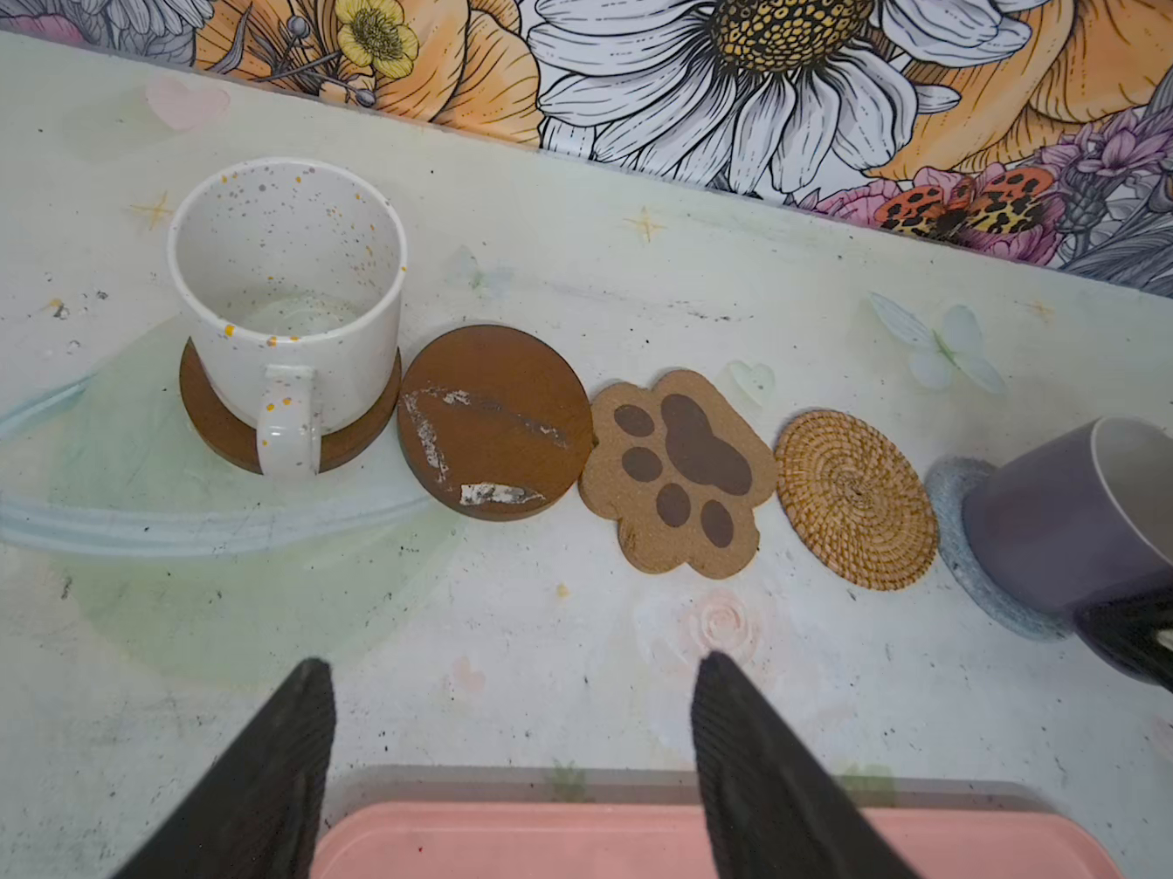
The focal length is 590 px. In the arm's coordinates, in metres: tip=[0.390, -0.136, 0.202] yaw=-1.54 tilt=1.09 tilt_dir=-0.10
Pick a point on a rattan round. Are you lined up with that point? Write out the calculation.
Rattan round: at (856, 497)
Spot straight below the gripper: (402, 764)
Offset right in the picture ≈ 0.262 m
Offset up in the picture ≈ 0.129 m
Picture right, in the arm's axes = (cos(yaw), sin(yaw)) = (cos(-1.54), sin(-1.54)) = (0.031, -1.000)
Picture up, in the arm's axes = (-sin(yaw), cos(yaw)) = (1.000, 0.031)
Move = offset right * picture right + offset up * picture up = 0.262 * (0.031, -1.000) + 0.129 * (1.000, 0.031) = (0.137, -0.258) m
Goal = tip + move = (0.390, -0.136) + (0.137, -0.258) = (0.527, -0.394) m
Distance to move = sqrt(0.137^2 + (-0.258)^2) = 0.292 m
Lined up (within 0.02 m)? 0.292 >= 0.02, so no
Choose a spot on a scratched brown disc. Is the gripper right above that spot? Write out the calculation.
Scratched brown disc: at (494, 421)
Spot straight below the gripper: (402, 764)
Offset right in the picture ≈ 0.033 m
Offset up in the picture ≈ 0.147 m
Picture right, in the arm's axes = (cos(yaw), sin(yaw)) = (cos(-1.54), sin(-1.54)) = (0.031, -1.000)
Picture up, in the arm's axes = (-sin(yaw), cos(yaw)) = (1.000, 0.031)
Move = offset right * picture right + offset up * picture up = 0.033 * (0.031, -1.000) + 0.147 * (1.000, 0.031) = (0.148, -0.028) m
Goal = tip + move = (0.390, -0.136) + (0.148, -0.028) = (0.538, -0.164) m
Distance to move = sqrt(0.148^2 + (-0.028)^2) = 0.151 m
Lined up (within 0.02 m)? 0.151 >= 0.02, so no
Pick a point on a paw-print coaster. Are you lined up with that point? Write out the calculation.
Paw-print coaster: at (679, 470)
Spot straight below the gripper: (402, 764)
Offset right in the picture ≈ 0.143 m
Offset up in the picture ≈ 0.134 m
Picture right, in the arm's axes = (cos(yaw), sin(yaw)) = (cos(-1.54), sin(-1.54)) = (0.031, -1.000)
Picture up, in the arm's axes = (-sin(yaw), cos(yaw)) = (1.000, 0.031)
Move = offset right * picture right + offset up * picture up = 0.143 * (0.031, -1.000) + 0.134 * (1.000, 0.031) = (0.138, -0.139) m
Goal = tip + move = (0.390, -0.136) + (0.138, -0.139) = (0.528, -0.275) m
Distance to move = sqrt(0.138^2 + (-0.139)^2) = 0.196 m
Lined up (within 0.02 m)? 0.196 >= 0.02, so no
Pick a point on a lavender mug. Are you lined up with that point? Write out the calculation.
Lavender mug: at (1060, 525)
Spot straight below the gripper: (402, 764)
Offset right in the picture ≈ 0.330 m
Offset up in the picture ≈ 0.097 m
Picture right, in the arm's axes = (cos(yaw), sin(yaw)) = (cos(-1.54), sin(-1.54)) = (0.031, -1.000)
Picture up, in the arm's axes = (-sin(yaw), cos(yaw)) = (1.000, 0.031)
Move = offset right * picture right + offset up * picture up = 0.330 * (0.031, -1.000) + 0.097 * (1.000, 0.031) = (0.107, -0.327) m
Goal = tip + move = (0.390, -0.136) + (0.107, -0.327) = (0.497, -0.463) m
Distance to move = sqrt(0.107^2 + (-0.327)^2) = 0.344 m
Lined up (within 0.02 m)? 0.344 >= 0.02, so no
